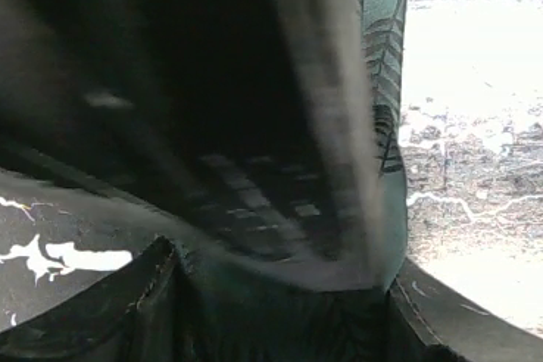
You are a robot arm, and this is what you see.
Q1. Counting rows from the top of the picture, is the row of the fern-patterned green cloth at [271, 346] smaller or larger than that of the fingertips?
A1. larger

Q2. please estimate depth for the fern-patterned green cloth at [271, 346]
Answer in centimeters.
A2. 10.3 centimetres

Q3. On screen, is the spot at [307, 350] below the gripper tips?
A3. yes

